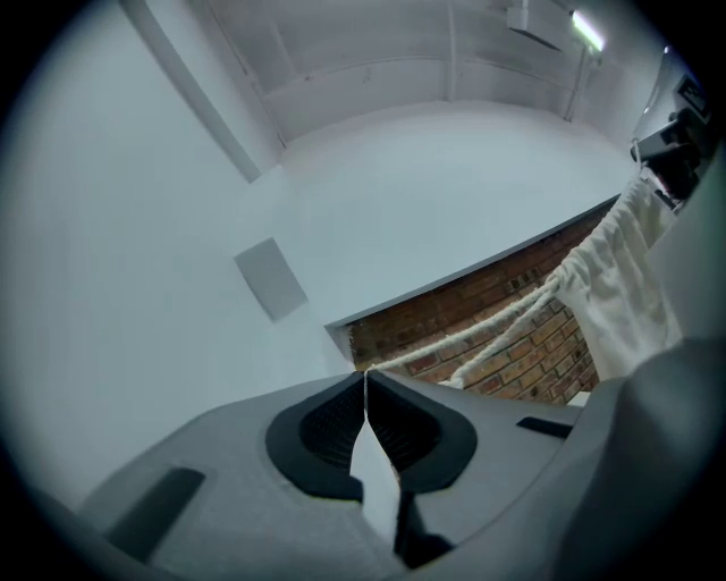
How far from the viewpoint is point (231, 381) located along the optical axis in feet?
0.970

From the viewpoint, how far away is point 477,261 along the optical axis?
0.516 meters

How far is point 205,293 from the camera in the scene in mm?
323

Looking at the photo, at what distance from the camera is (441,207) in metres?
0.616

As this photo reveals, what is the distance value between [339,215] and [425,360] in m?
0.674

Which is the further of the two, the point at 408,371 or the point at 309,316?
the point at 408,371

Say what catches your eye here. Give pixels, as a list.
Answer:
- drawstring [477,328]
- bunched bag [619,283]

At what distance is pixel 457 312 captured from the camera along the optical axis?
0.611 meters

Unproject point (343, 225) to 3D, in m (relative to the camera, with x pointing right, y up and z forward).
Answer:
(-0.080, 0.255, 0.671)

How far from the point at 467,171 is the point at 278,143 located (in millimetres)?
1437

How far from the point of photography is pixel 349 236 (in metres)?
0.644

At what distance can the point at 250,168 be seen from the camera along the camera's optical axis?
62.5 centimetres

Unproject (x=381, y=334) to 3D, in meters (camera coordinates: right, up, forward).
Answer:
(0.073, -0.180, 0.648)

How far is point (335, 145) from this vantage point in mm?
980

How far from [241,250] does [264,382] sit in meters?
0.391

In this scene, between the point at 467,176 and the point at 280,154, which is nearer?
the point at 467,176

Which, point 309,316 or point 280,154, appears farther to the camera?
point 280,154

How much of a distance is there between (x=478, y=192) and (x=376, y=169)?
505mm
